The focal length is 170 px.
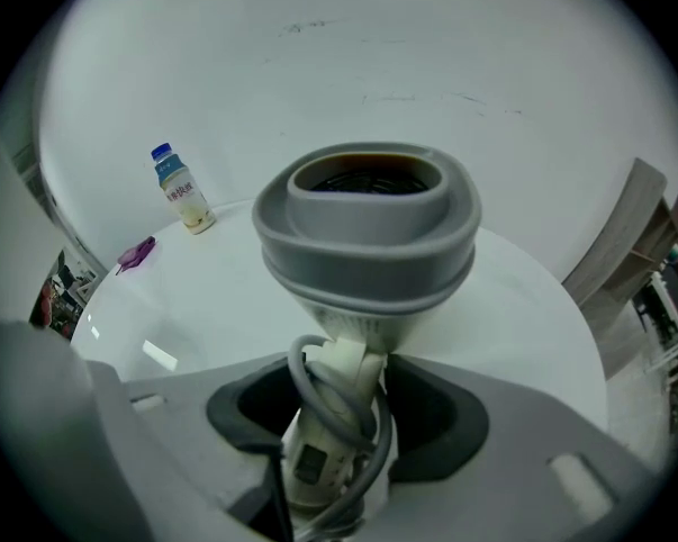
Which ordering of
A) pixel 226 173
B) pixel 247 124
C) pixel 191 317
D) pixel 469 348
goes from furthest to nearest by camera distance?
1. pixel 226 173
2. pixel 247 124
3. pixel 191 317
4. pixel 469 348

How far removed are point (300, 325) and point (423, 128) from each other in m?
0.365

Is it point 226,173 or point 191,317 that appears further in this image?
point 226,173

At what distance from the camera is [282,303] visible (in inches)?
6.71

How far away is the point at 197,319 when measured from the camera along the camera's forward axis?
0.170m

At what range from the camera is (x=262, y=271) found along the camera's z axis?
20.6 cm

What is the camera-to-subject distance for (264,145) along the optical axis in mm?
290

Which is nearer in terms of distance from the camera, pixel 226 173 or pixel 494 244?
pixel 494 244

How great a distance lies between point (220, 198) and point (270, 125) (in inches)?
9.81

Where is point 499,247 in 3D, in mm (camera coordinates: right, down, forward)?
(227, -33, 184)

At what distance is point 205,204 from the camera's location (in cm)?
30.2

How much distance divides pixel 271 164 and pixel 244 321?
32.9cm

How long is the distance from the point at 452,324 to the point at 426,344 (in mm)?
33

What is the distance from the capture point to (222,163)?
1.059ft

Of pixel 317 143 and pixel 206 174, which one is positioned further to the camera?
pixel 206 174

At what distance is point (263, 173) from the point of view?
33.8 centimetres

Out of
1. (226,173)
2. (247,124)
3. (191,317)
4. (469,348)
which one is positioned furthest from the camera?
(226,173)

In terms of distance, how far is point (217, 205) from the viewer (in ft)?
1.357

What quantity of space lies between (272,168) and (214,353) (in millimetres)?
362

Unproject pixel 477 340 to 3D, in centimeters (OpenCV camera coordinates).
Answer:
(12.4, 6.2, 12.0)

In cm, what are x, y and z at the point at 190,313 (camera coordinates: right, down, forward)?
(-19.3, 5.5, 17.8)

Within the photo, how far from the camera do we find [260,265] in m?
0.213
